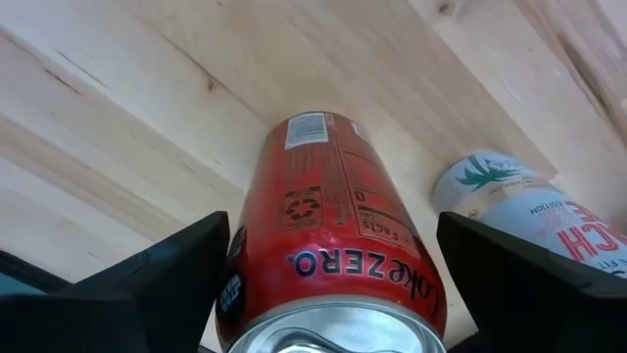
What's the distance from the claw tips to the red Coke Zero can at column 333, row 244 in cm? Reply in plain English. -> 3.4 cm in a straight line.
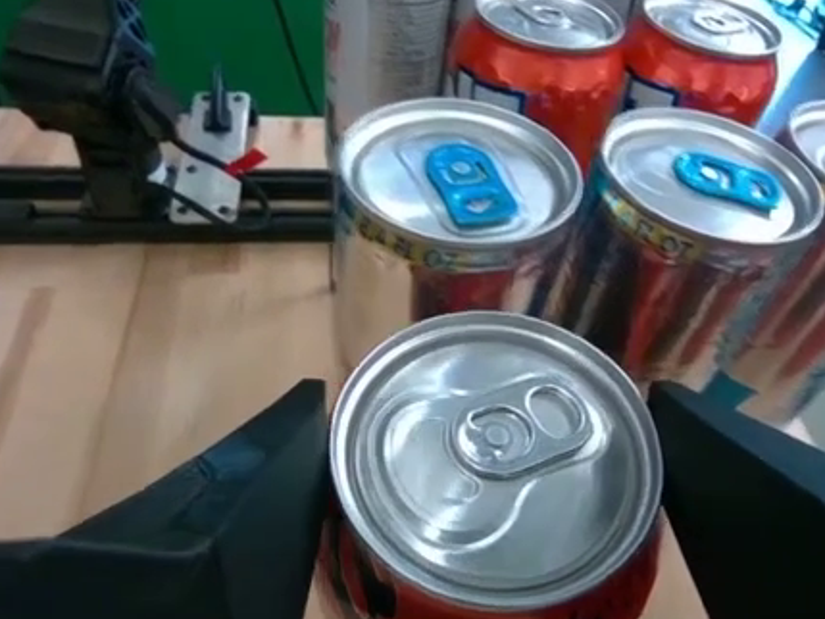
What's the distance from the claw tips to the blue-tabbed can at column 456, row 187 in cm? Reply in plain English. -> 4.6 cm in a straight line.
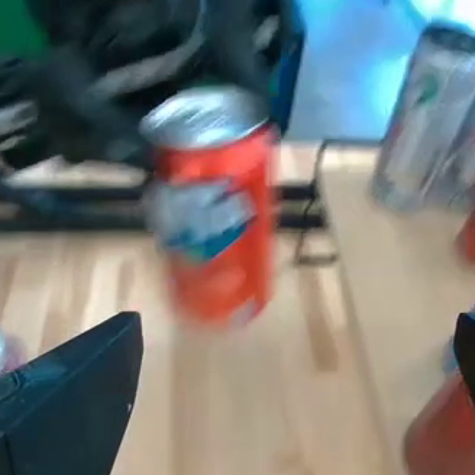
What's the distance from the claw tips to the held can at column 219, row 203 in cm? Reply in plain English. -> 12.2 cm in a straight line.
